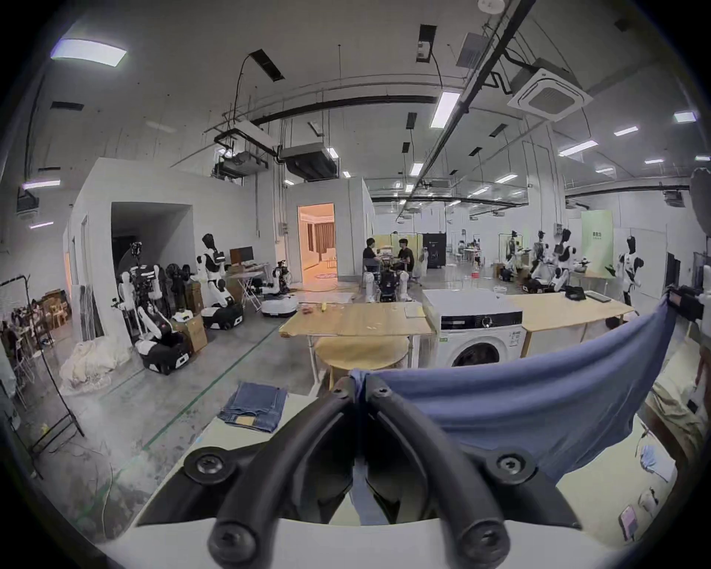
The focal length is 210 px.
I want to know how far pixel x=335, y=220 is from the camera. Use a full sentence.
Seen from the camera, pixel x=335, y=220 lies at a depth of 5.95 m.
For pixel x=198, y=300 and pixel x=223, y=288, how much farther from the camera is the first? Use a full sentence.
Pixel x=198, y=300 sits deeper in the scene than pixel x=223, y=288, by 0.63 m.
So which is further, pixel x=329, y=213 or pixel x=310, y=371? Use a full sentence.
In terms of distance to the camera, between pixel x=329, y=213 and pixel x=310, y=371 the larger belongs to pixel x=329, y=213.
